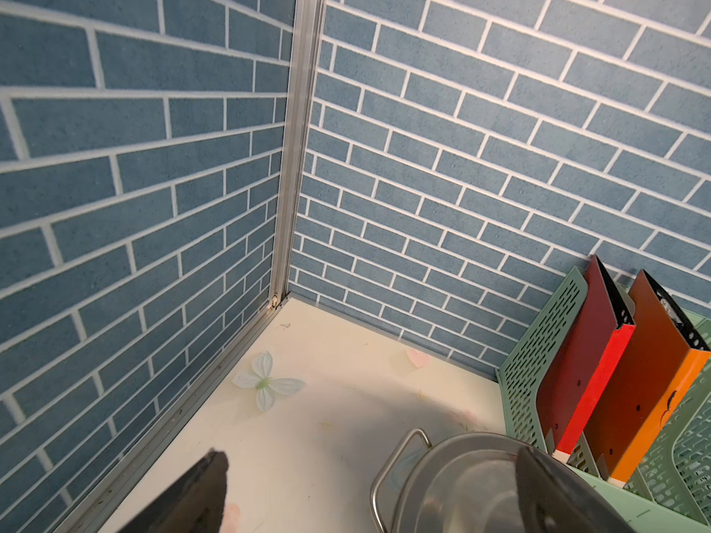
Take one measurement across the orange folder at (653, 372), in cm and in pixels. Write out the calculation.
Physical size: about 25.5 cm
Edge pixels: (617, 486), (676, 304)
Size in the image = sqrt((676 - 617)^2 + (486 - 304)^2) = 191 px
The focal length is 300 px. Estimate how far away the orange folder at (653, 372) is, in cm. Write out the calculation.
Depth = focal length * physical size / size in the image = 300 * 25.5 / 191 = 40.1 cm
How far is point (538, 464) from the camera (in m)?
0.08
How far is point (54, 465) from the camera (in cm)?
31.1
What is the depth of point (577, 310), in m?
0.49
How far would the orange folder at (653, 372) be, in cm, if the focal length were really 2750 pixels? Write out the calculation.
Depth = focal length * physical size / size in the image = 2750 * 25.5 / 191 = 367.1 cm
